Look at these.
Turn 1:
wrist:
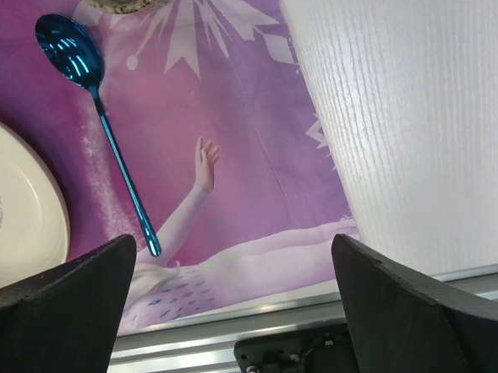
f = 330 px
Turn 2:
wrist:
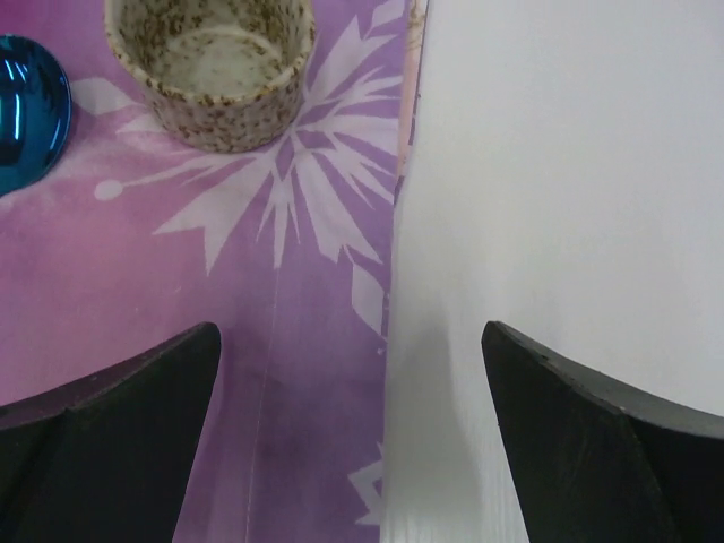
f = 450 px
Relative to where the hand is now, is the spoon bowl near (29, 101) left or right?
left
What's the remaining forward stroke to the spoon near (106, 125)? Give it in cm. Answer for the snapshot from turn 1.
13.1
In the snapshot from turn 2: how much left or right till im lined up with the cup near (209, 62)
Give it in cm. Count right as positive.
-6.1
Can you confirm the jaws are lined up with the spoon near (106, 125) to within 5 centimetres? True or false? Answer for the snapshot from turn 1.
false
